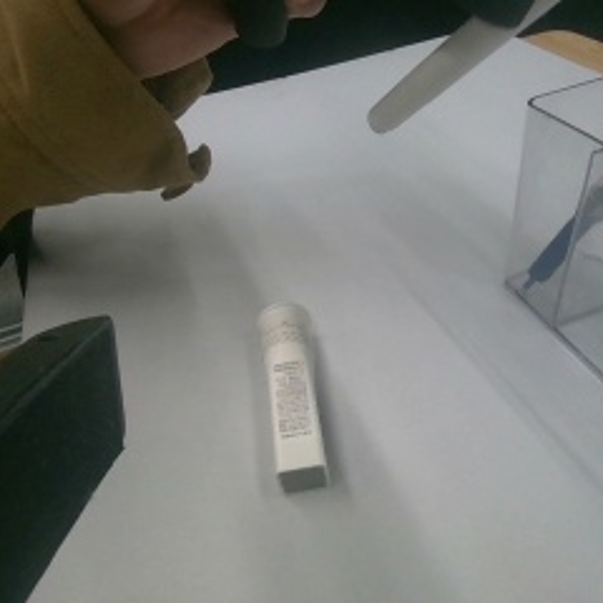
The width of the small white tube at (282, 320) is 0.02 metres.
The estimated depth of the small white tube at (282, 320) from the camera is 0.26 metres.
